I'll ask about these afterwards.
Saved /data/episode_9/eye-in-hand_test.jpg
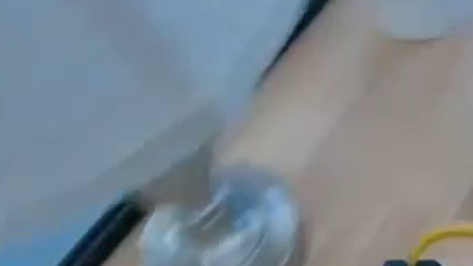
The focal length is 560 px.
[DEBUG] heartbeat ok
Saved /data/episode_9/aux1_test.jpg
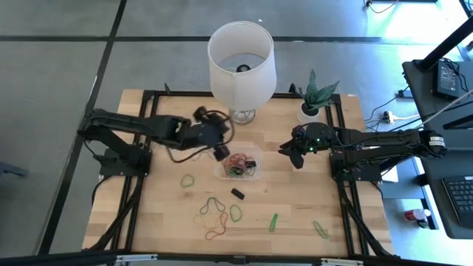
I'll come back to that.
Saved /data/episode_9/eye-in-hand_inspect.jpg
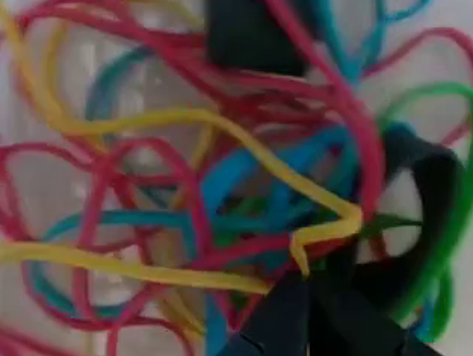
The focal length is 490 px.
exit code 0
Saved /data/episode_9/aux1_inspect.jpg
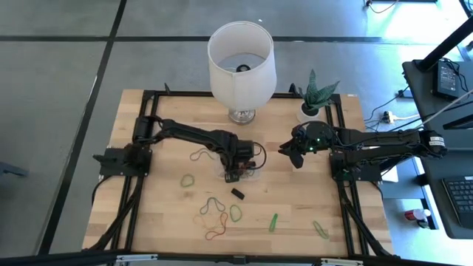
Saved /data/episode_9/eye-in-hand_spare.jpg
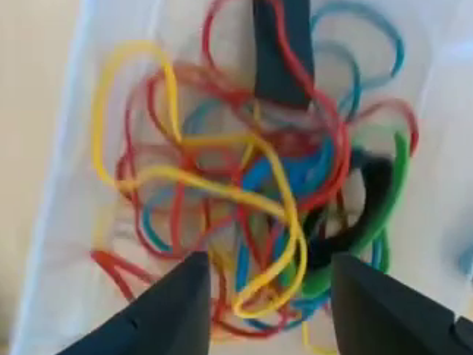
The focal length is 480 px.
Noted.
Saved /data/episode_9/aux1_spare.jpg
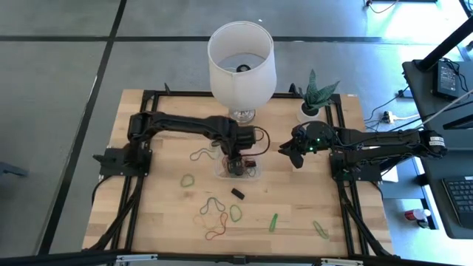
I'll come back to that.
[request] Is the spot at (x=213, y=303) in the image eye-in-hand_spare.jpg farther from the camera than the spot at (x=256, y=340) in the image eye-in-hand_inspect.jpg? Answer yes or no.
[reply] yes
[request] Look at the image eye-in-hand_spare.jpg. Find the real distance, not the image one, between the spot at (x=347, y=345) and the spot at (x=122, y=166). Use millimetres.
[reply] 125 mm
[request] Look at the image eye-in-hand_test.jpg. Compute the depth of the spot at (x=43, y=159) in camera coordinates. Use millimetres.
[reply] 204 mm
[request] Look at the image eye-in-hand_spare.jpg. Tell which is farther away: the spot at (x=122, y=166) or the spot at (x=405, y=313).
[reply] the spot at (x=122, y=166)
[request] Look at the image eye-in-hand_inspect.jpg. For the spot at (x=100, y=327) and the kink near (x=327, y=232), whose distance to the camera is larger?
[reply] the spot at (x=100, y=327)
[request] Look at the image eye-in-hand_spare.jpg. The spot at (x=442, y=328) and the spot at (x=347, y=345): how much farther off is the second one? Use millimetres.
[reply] 23 mm
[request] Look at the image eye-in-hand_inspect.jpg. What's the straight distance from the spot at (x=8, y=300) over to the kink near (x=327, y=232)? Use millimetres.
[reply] 85 mm
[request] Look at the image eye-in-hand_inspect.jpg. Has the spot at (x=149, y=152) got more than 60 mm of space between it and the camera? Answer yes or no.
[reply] yes
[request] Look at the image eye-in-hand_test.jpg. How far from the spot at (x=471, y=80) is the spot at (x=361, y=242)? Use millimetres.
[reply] 194 mm
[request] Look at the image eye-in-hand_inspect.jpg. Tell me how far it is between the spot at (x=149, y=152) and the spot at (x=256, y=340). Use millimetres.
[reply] 61 mm
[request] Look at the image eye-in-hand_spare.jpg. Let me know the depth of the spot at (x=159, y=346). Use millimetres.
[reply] 62 mm
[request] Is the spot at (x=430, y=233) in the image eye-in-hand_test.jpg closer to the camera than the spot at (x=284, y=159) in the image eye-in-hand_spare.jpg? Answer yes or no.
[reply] no
